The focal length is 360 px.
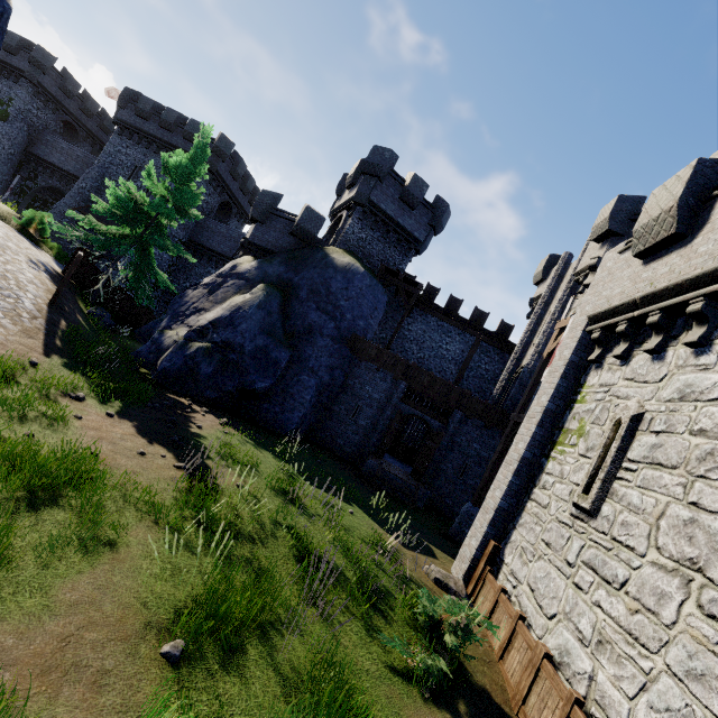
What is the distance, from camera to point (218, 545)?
6.30 metres

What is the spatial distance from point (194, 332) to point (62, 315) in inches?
179

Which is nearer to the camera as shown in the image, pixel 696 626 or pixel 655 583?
pixel 696 626

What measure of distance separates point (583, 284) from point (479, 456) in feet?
32.0

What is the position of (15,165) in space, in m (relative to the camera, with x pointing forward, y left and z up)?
(35.34, 33.85, 19.05)

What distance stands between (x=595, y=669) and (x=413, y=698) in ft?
9.06

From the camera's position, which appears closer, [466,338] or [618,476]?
[618,476]

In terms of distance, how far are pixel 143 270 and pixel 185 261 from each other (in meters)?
16.8

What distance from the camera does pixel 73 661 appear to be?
3.44 meters

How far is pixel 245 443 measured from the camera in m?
11.9

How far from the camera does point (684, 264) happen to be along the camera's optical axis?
7297mm

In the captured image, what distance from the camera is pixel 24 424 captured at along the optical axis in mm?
6805

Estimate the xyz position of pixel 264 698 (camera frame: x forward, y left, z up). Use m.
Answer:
(4.06, 1.07, -3.84)

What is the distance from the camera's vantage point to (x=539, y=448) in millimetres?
9852

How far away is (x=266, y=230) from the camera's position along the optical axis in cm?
2192

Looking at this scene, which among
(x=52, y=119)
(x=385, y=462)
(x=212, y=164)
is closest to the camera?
(x=385, y=462)

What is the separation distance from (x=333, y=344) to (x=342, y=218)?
33.7 feet

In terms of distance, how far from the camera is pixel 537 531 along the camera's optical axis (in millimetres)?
8359

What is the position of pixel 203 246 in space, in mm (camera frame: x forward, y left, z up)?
(32781, 14188, 10295)

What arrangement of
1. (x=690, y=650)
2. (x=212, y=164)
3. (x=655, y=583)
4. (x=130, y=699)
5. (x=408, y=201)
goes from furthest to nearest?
(x=212, y=164) → (x=408, y=201) → (x=655, y=583) → (x=690, y=650) → (x=130, y=699)

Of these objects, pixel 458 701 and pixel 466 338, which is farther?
pixel 466 338

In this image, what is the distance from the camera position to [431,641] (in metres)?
6.18

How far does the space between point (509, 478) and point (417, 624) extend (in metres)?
4.63
